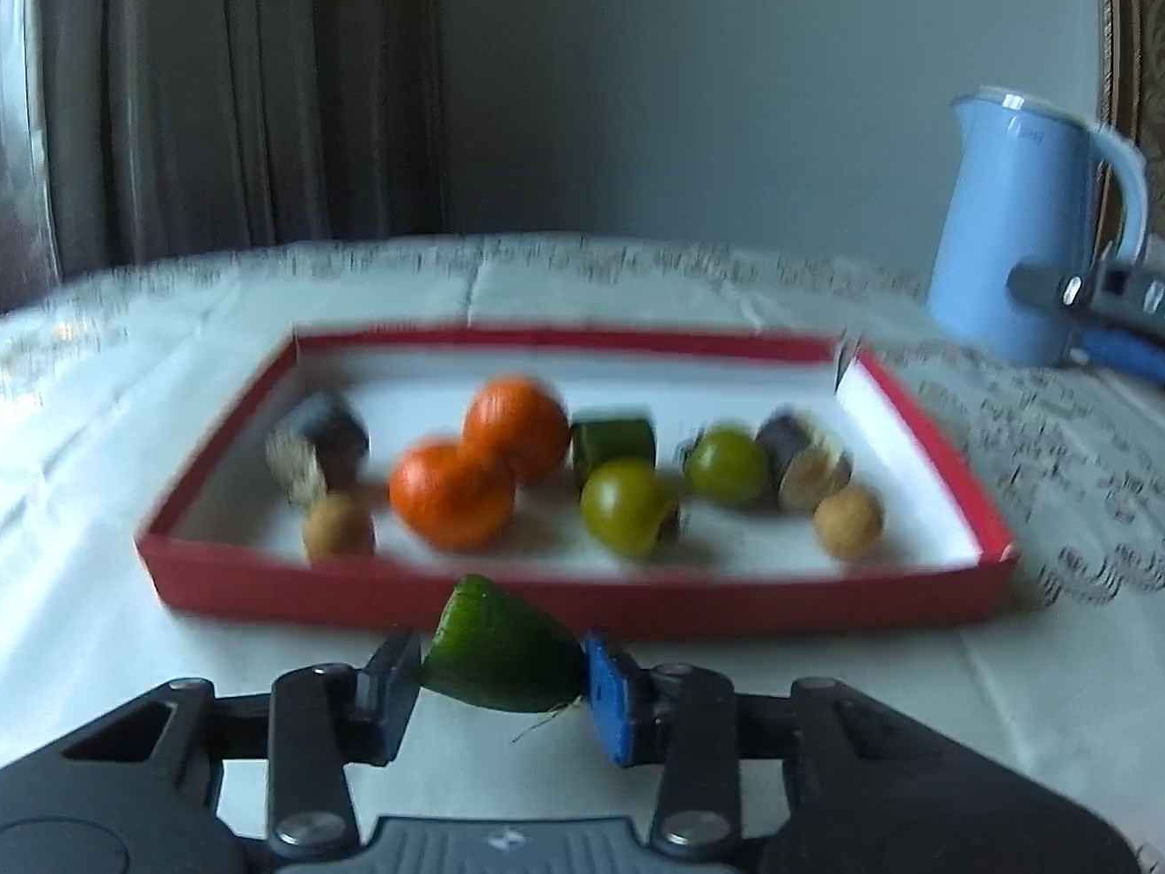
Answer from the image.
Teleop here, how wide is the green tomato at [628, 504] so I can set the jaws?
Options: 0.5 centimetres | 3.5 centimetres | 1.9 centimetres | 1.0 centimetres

3.5 centimetres

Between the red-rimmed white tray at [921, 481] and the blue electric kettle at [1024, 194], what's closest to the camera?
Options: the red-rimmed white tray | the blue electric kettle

the red-rimmed white tray

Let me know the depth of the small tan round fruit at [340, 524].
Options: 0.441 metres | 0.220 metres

0.220 metres

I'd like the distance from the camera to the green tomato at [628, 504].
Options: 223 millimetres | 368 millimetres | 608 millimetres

223 millimetres

